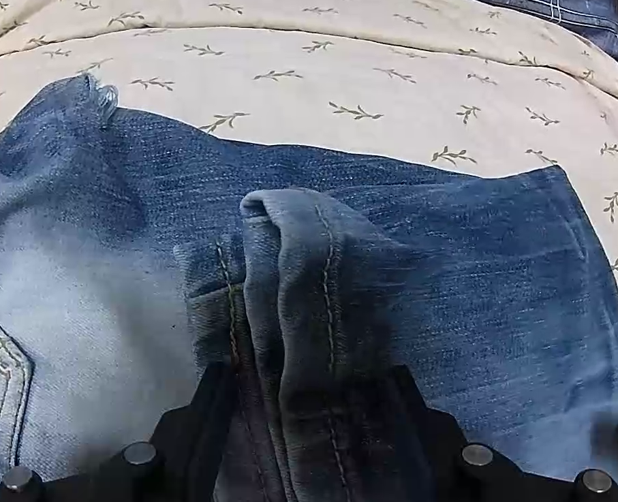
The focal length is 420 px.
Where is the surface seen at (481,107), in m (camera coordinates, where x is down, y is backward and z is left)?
(-0.088, -0.230, -0.105)

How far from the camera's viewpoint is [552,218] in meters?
0.150

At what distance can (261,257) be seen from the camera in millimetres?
109

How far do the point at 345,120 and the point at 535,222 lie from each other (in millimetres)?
102

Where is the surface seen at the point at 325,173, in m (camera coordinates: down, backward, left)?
(-0.028, -0.150, -0.006)

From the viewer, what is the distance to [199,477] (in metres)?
0.072

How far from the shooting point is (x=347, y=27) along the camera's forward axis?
0.861 feet

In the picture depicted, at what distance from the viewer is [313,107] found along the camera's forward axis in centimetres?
20.2

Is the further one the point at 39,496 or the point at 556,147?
the point at 556,147

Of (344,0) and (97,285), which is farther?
(344,0)

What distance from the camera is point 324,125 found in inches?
7.68

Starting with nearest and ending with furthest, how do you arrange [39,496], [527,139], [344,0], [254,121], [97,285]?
[39,496] → [97,285] → [254,121] → [527,139] → [344,0]

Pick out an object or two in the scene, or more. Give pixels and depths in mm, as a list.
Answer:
- jeans (477,265): 139 mm

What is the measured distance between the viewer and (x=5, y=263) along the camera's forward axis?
0.351ft

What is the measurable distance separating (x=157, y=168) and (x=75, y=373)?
2.93 inches

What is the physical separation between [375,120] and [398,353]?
0.127m

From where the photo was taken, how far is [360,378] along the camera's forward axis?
0.360 ft

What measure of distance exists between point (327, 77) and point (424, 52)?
9.1 centimetres
